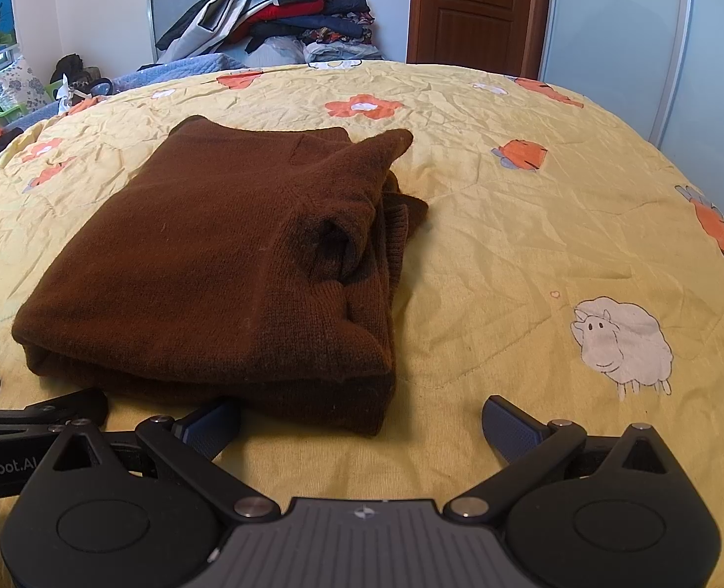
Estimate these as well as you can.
Looking through the camera, the point at (x=293, y=65) is about 0.654 m away.
From the lens, the point at (x=110, y=51) is about 1.860 m away.
As the crow flies, the point at (x=621, y=282) to the point at (x=581, y=196) is 0.115 m.
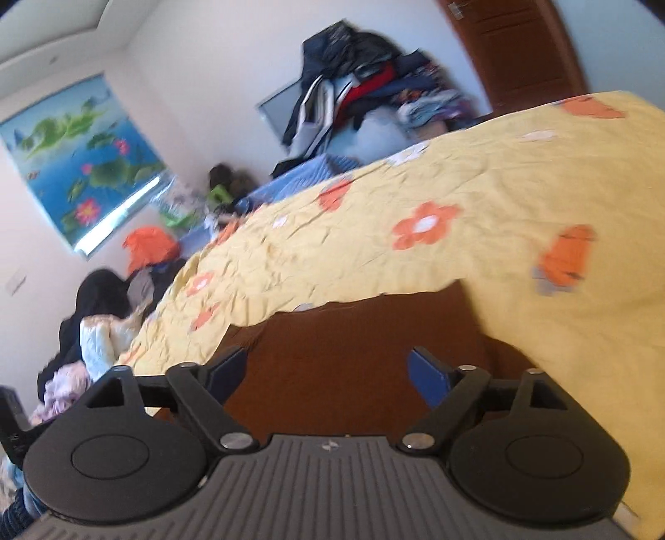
Looking through the camera, the point at (x=306, y=81) is about 1.827 m away.
From the lens, the point at (x=390, y=52) is about 1.553 m away.
As the crow flies, the point at (x=313, y=194) to the point at (x=306, y=81) is 1.551 m.
